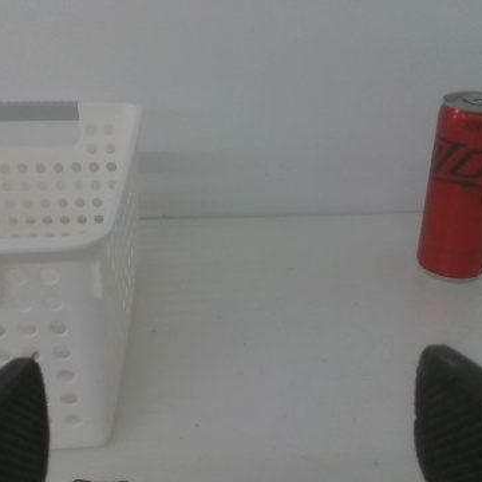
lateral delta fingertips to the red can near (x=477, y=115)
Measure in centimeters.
right: 18.1 centimetres

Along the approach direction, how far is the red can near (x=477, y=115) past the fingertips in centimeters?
around 32.2 centimetres

